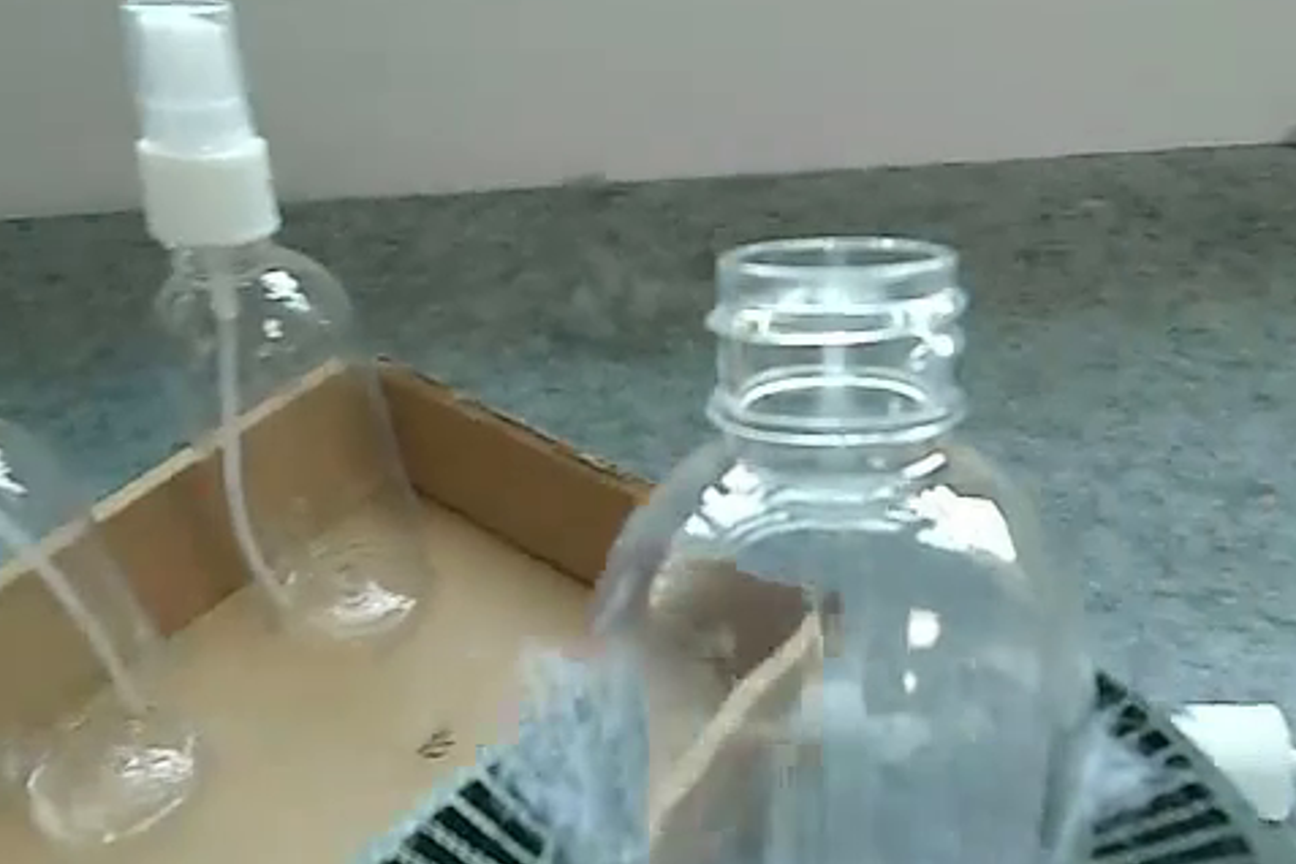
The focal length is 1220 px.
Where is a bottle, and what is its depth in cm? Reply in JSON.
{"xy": [262, 321], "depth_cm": 24.2}
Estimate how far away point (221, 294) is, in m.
0.236
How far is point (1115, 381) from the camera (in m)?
0.357
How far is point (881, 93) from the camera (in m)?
0.437
